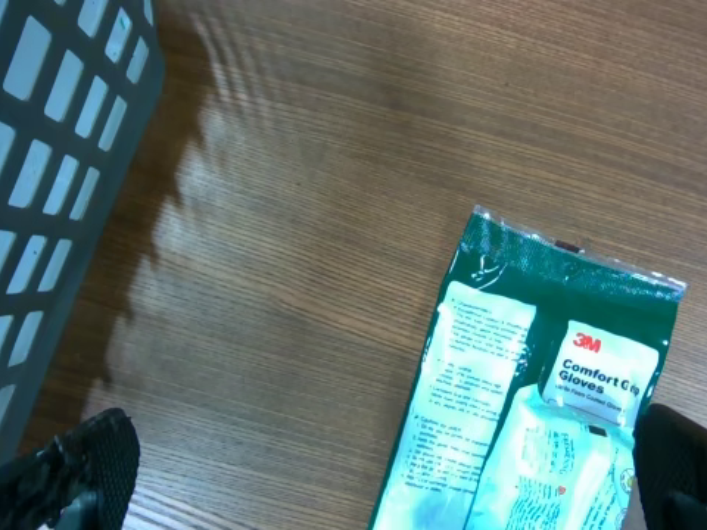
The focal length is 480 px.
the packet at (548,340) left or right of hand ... Right
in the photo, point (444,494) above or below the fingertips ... Below
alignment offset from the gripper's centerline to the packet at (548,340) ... 9.2 centimeters right, then 8.5 centimeters down
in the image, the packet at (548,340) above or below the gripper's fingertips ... Above
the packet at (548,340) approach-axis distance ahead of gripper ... 15.4 centimeters
